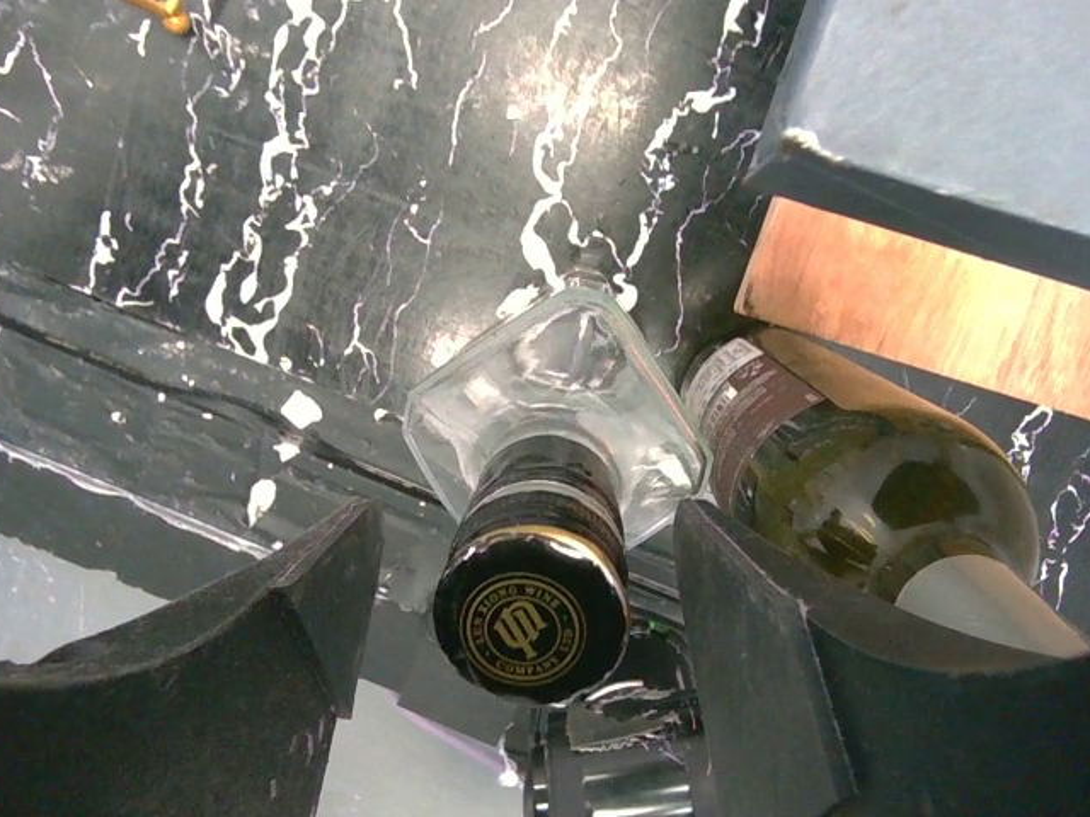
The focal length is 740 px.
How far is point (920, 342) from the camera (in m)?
0.352
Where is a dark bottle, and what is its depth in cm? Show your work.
Pixel: (532, 605)
Endpoints: (454, 538), (628, 599)
Size in pixels = sqrt((628 - 454)**2 + (599 - 538)**2) = 184 px
Physical size ~ 2.8 cm
Distance = focal length * physical size / size in pixels = 740 * 2.8 / 184 = 11.3 cm
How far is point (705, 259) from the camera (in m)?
0.360
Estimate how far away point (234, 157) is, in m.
0.364
